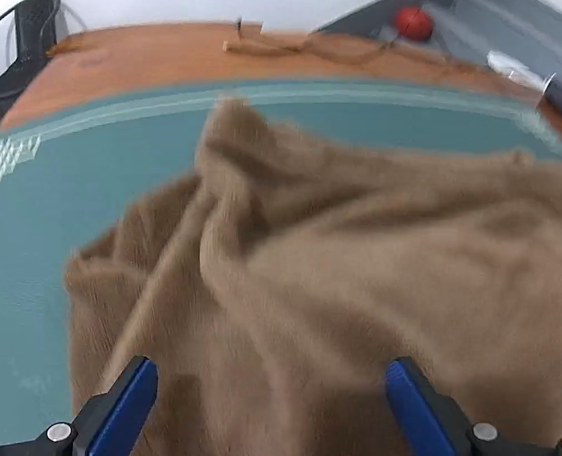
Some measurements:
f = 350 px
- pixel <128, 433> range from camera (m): 0.076
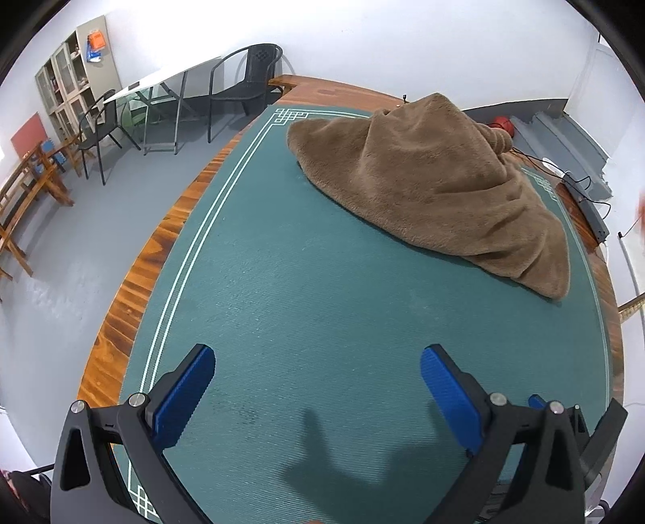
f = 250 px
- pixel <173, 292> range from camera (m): 0.237
